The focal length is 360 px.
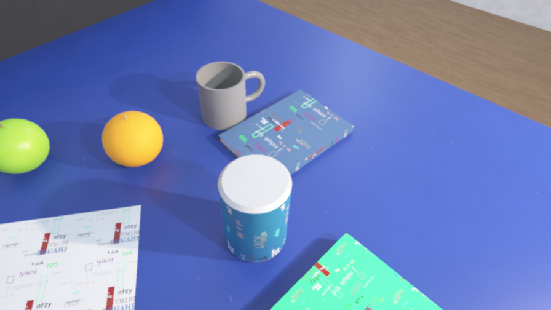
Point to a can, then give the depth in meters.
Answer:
(255, 206), 0.336 meters

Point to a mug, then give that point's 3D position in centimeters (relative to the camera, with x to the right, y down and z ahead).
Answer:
[225, 101], at (-7.1, -7.8, 51.8)

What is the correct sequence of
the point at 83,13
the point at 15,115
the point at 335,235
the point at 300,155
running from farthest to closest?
the point at 83,13 > the point at 15,115 > the point at 300,155 > the point at 335,235

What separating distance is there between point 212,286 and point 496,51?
8.195ft

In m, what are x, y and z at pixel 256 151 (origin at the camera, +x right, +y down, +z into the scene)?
(-0.028, -0.005, 0.515)

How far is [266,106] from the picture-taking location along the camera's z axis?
60.0cm

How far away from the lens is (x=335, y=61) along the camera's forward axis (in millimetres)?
697

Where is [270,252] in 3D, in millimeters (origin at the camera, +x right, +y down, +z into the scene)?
(-5, 110, 404)

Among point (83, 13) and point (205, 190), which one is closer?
point (205, 190)

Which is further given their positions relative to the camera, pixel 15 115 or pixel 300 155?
pixel 15 115

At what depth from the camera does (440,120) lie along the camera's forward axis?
592 mm

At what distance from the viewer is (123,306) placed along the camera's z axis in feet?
1.241

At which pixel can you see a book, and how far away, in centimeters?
[288,131], 54.4 centimeters

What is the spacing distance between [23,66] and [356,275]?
672 millimetres

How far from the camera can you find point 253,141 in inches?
20.81

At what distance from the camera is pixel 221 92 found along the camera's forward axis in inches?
19.87

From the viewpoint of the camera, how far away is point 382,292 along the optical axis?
1.228 feet

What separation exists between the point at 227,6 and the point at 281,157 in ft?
1.611

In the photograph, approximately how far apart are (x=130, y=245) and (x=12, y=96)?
0.376m

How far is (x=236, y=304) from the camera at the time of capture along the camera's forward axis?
15.10 inches
